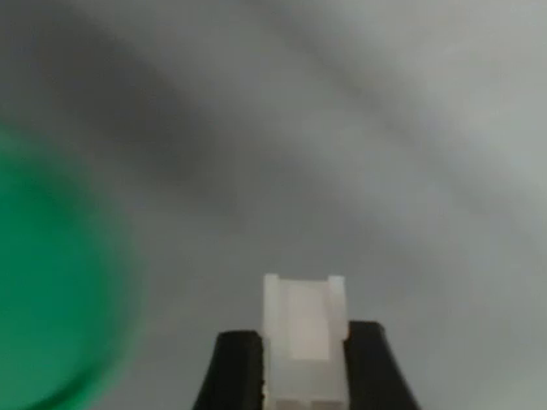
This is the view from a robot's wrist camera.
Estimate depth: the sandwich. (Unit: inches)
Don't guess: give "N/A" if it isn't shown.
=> N/A
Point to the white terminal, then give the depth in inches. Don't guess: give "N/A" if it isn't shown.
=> 302,348, 3.9 inches
